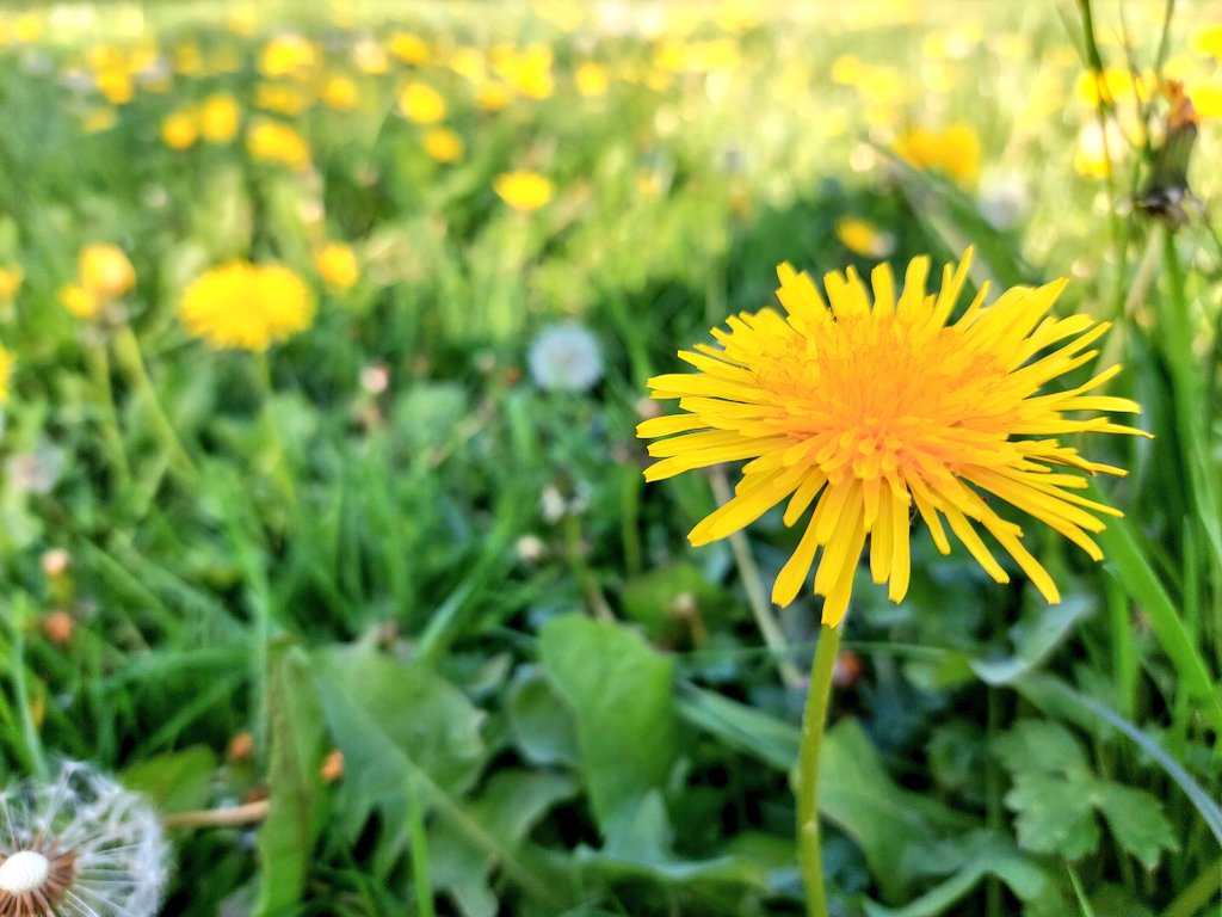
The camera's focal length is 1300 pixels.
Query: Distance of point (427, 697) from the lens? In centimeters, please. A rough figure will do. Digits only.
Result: 28
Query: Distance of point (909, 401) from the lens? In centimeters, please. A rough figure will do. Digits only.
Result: 21
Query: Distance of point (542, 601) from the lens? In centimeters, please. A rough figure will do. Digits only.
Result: 32
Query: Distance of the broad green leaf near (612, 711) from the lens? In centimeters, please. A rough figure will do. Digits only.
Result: 28
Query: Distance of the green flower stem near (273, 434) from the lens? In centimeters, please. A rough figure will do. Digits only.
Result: 35
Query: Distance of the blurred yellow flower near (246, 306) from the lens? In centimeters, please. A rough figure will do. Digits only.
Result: 37
